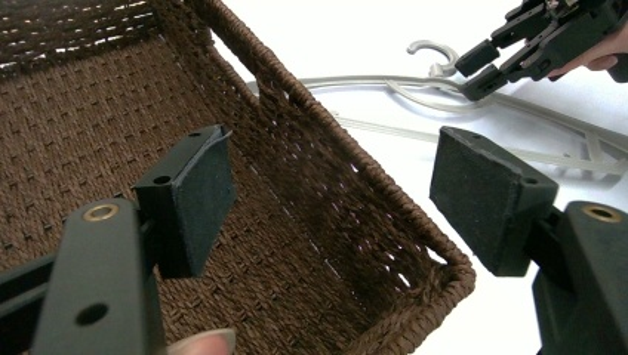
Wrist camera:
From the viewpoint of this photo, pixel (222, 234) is 0.234 m away.
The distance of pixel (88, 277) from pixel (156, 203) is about 0.022 m.
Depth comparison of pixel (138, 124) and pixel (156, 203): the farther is pixel (138, 124).
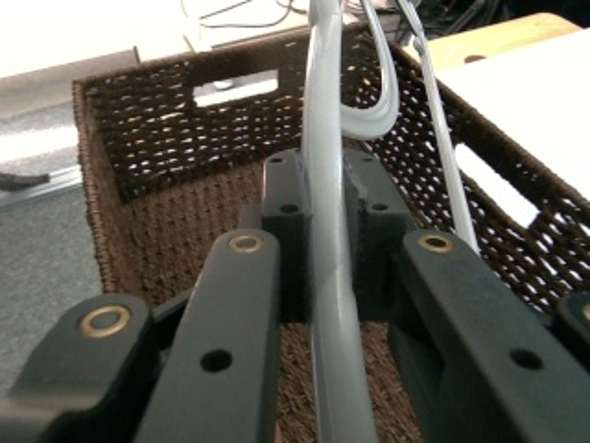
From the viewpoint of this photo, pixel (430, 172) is 0.344 m away.
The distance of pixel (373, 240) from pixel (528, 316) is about 0.035 m.
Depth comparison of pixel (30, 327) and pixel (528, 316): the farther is pixel (30, 327).
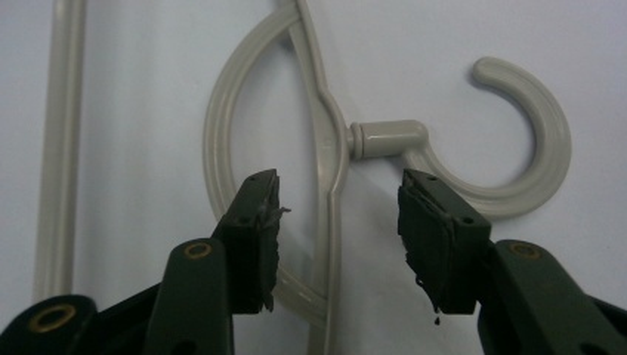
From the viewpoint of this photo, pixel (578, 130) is 0.121 m away.
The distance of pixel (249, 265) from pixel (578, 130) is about 0.131 m.
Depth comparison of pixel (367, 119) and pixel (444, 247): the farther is pixel (367, 119).
